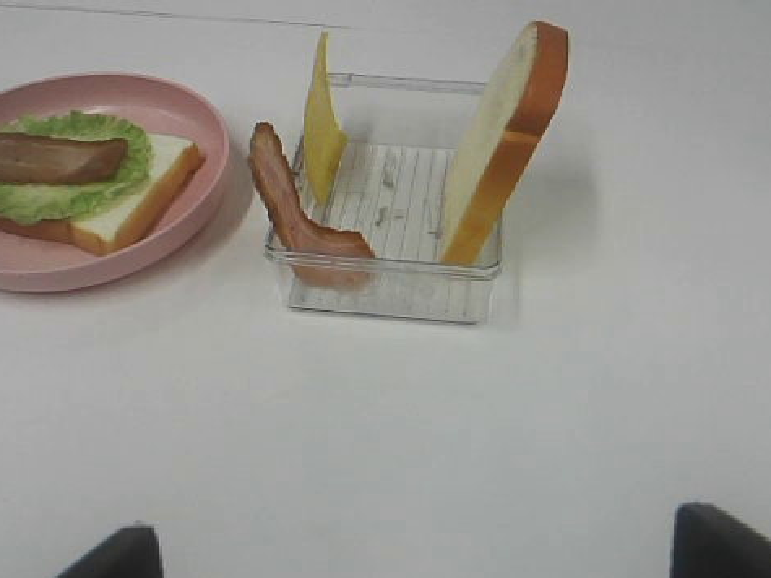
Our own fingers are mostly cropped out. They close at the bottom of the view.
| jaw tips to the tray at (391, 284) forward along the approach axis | 33.9 cm. |
